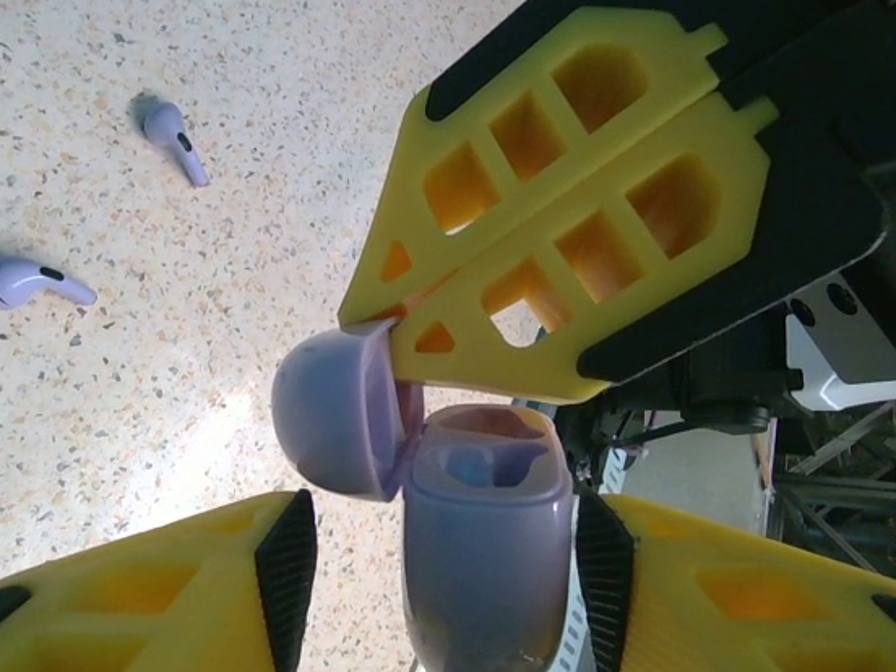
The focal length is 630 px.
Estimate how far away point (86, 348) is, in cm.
21.1
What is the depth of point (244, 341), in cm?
25.8
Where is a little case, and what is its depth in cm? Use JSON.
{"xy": [487, 554], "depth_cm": 7.8}
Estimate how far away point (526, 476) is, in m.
0.08
